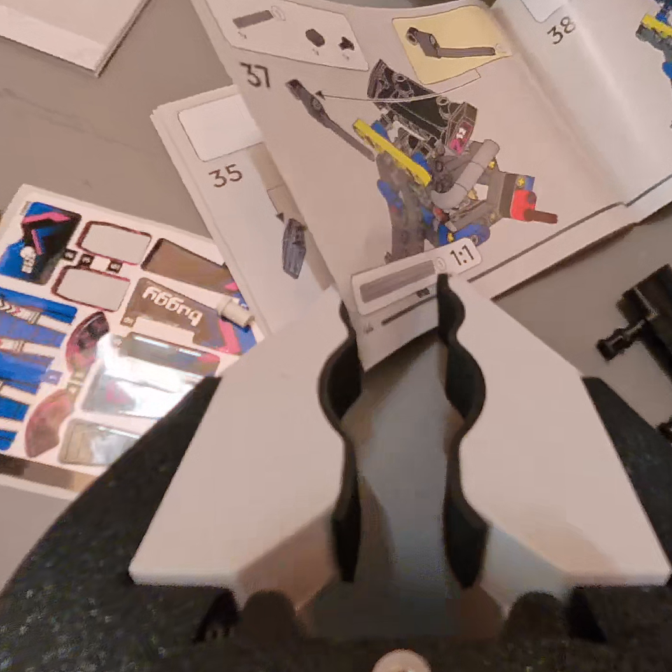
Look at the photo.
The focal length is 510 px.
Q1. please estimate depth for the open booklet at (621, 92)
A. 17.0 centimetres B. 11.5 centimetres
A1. A.

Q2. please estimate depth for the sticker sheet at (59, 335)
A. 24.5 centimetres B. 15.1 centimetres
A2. B.

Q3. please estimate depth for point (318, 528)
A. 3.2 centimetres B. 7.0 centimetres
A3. B.

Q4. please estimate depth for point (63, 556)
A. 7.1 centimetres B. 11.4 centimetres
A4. A.

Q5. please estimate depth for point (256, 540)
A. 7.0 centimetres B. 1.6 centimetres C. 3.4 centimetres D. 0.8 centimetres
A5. A.

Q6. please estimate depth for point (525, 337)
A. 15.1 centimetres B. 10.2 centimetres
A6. B.

